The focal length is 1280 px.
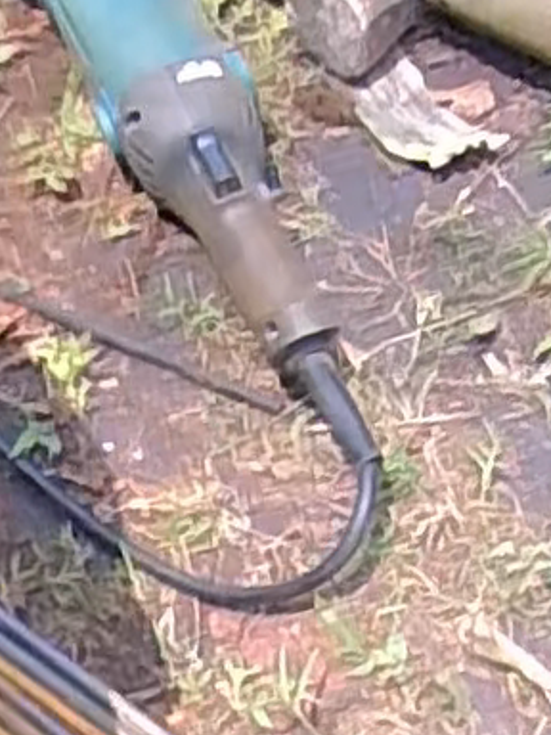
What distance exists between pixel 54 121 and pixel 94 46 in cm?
5.7

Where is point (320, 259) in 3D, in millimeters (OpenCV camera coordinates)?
(20, -47, 569)

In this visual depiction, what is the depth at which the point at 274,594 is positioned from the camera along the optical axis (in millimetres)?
465

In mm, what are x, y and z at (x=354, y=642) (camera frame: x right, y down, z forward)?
(29, 101, 464)

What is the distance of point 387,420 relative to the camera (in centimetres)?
51.3

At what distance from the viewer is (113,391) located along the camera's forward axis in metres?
0.546

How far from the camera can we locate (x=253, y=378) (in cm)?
53.4

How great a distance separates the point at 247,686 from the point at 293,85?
11.48 inches

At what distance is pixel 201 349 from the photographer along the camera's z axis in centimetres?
54.7

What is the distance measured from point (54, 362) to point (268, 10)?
0.211 metres

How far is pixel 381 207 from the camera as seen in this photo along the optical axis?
579 mm

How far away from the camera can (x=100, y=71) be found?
0.575 metres

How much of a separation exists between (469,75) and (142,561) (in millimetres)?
280

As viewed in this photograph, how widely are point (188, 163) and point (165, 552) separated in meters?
0.160

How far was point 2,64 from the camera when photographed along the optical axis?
2.140 ft

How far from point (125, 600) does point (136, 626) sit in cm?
1.2

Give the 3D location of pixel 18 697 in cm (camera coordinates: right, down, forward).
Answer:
(-8.2, 10.5, 41.0)

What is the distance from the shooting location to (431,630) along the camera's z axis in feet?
1.526
